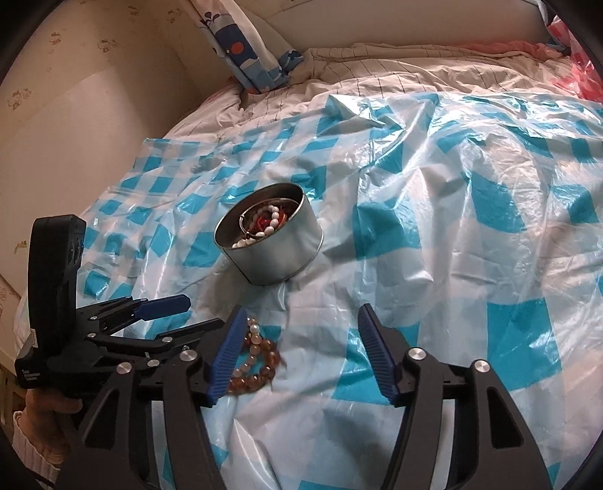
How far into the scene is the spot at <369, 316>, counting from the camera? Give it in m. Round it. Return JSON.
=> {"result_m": 0.10}
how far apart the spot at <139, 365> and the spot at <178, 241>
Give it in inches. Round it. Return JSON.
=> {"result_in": 11}
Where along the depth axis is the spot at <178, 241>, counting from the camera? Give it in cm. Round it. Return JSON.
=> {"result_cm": 31}
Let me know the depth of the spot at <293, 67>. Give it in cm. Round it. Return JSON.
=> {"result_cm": 75}
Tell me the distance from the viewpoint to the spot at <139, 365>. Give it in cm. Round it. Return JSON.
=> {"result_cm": 6}
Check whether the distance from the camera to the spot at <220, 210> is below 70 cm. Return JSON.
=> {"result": true}
